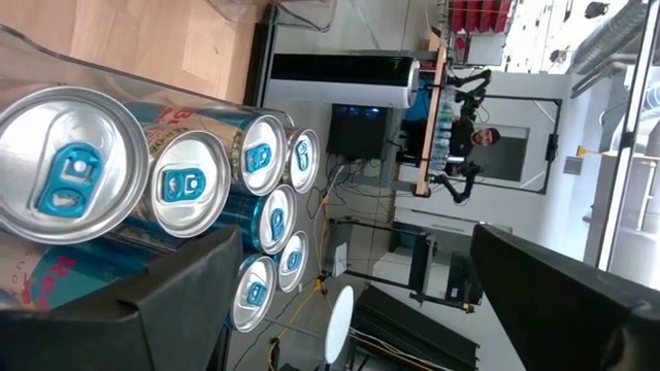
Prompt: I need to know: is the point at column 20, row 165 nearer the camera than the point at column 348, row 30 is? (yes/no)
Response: Yes.

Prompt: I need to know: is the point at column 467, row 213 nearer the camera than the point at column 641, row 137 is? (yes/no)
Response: No.

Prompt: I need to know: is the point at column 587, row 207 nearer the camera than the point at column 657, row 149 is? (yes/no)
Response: No.

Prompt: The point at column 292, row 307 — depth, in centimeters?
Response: 266 centimetres.

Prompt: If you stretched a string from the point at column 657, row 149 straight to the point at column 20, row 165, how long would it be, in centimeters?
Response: 365 centimetres.

